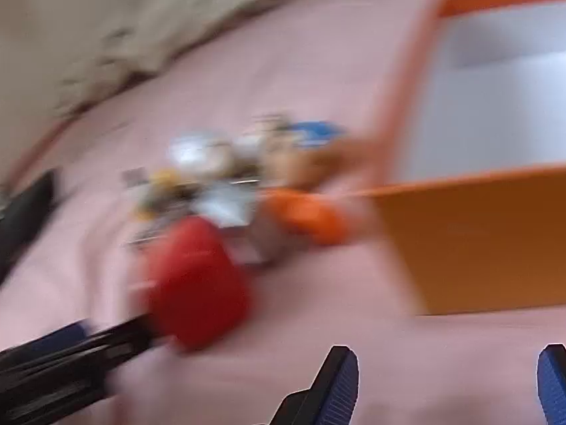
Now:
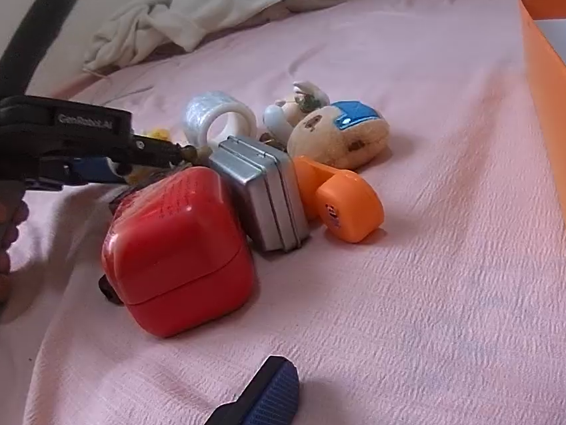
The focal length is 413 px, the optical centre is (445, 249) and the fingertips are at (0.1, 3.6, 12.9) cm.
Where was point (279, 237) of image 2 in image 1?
[265, 255]
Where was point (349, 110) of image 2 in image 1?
[312, 130]
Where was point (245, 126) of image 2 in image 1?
[223, 158]
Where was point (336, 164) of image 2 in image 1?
[304, 179]
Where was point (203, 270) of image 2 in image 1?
[213, 299]
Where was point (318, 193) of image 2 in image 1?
[292, 217]
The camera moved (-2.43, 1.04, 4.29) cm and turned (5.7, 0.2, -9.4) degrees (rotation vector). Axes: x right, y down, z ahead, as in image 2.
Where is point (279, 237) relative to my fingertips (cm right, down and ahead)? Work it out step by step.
Match in image 1: (265, 255)
Lens distortion: too large to triangulate
Estimated depth: about 15.6 cm
Right of the camera: about -6.6 cm
Down from the camera: about -0.5 cm
Offset = (right, down, depth) - fingertips = (-6.6, -0.5, 15.6) - (0.1, 3.6, 12.9) = (-6.7, -4.1, 2.7) cm
Between the fingers? no
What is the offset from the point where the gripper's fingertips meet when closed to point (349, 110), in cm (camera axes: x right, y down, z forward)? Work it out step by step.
Match in image 1: (312, 130)
Lens distortion: significant, but it mostly cancels in the depth
Corrected for the turn = (312, 130) rotated by (-5.7, -0.2, 9.4) degrees = (331, 154)
Shift in y = 154 - 110 = 44 px
Pixels from centre = 154 - 249 = -95 px
Depth = (focal length * move down - pixels from centre * move ahead) / shift = (413 * 1.04 - (-95) * 4.29) / 44 = (429.52 - (-407.55)) / 44 = 837.07 / 44 = 19.0 cm
Right of the camera: about -4.7 cm
Down from the camera: about -6.8 cm
Offset = (right, down, depth) - fingertips = (-4.7, -6.8, 19.0) - (0.1, 3.6, 12.9) = (-4.8, -10.4, 6.1) cm
Between the fingers? no
